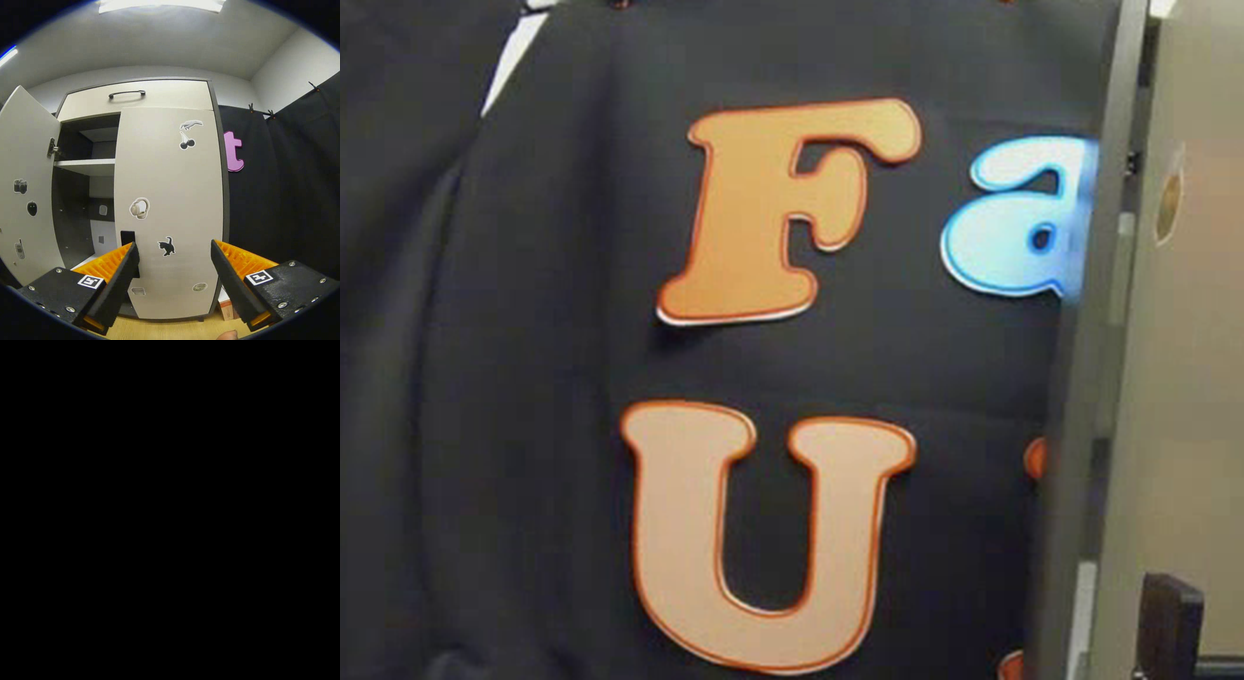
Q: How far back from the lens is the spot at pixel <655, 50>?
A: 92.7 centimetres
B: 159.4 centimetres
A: A
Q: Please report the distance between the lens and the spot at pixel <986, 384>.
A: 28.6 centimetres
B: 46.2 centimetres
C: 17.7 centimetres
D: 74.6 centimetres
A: D
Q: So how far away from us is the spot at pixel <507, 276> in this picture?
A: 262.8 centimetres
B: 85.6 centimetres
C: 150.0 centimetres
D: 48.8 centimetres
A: B
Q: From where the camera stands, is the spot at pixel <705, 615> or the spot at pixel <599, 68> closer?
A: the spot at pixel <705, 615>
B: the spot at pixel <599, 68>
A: A
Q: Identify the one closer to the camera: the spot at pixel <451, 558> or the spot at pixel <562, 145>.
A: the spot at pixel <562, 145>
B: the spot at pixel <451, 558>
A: B
